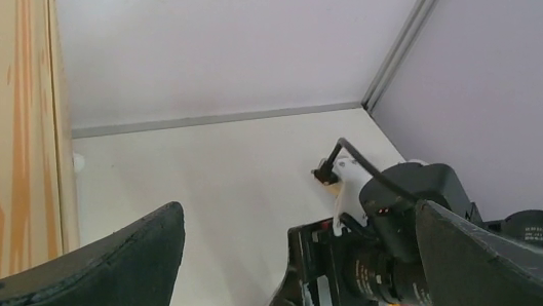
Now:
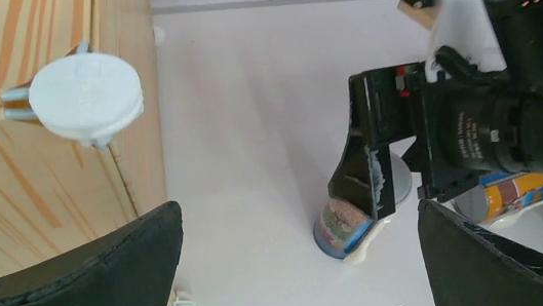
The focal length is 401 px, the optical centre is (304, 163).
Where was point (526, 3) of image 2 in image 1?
moved
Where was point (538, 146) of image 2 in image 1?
moved
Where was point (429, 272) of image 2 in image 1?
on the gripper
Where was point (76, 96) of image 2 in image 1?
out of view
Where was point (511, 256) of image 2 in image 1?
on the gripper
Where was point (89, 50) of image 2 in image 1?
hidden
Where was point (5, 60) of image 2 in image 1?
out of view
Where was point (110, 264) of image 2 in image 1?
on the gripper
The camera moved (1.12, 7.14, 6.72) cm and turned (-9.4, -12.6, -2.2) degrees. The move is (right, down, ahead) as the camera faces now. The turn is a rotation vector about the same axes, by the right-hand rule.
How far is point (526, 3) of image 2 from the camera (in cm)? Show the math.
Same point in image 1: it moved, so can't triangulate
Depth by eye ≈ 16.9 cm
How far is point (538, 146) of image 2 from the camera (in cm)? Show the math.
Same point in image 1: it moved, so can't triangulate
Depth by eye ≈ 21.5 cm
